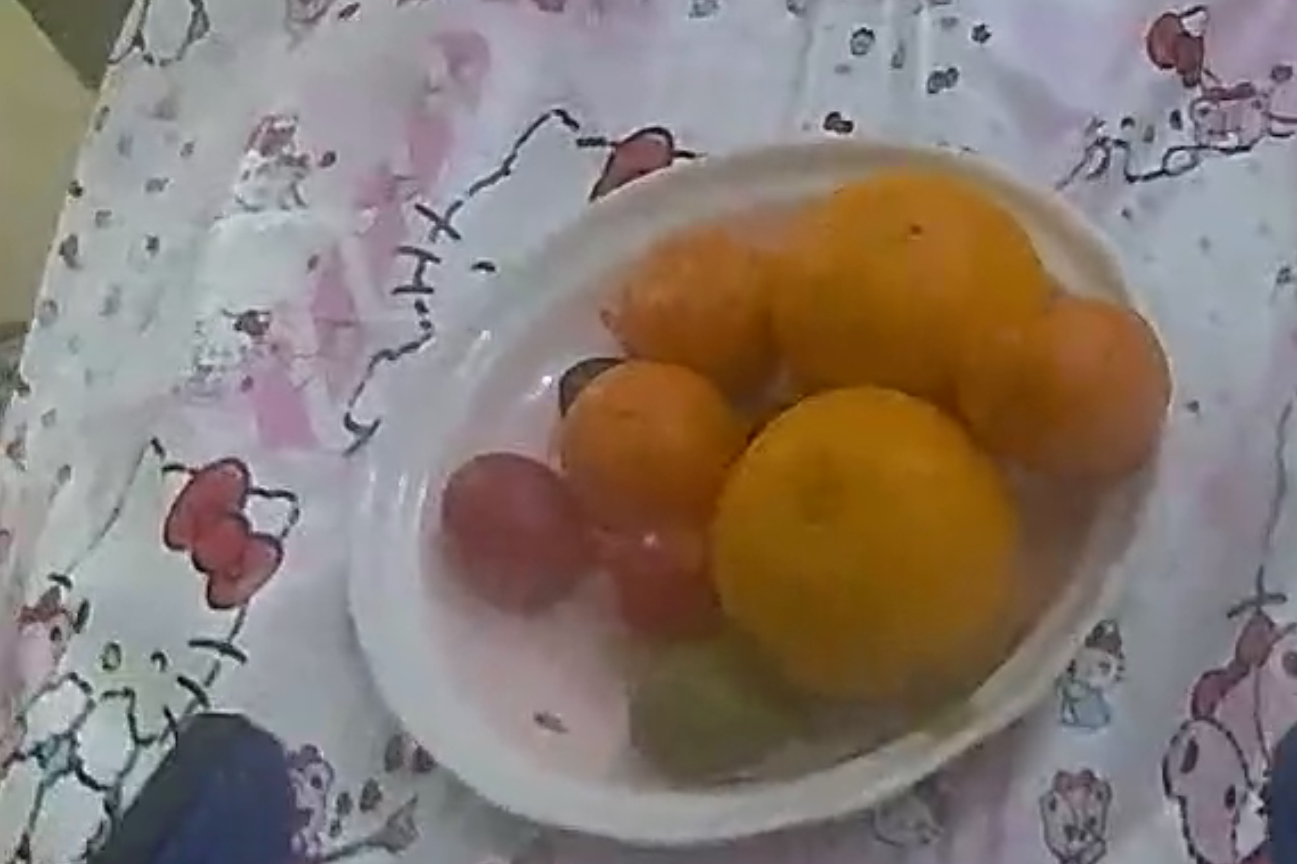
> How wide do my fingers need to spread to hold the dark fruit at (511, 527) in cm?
Probably around 3 cm.
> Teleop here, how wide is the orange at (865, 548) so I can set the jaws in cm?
roughly 6 cm
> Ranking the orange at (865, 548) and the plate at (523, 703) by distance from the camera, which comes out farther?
The plate is more distant.
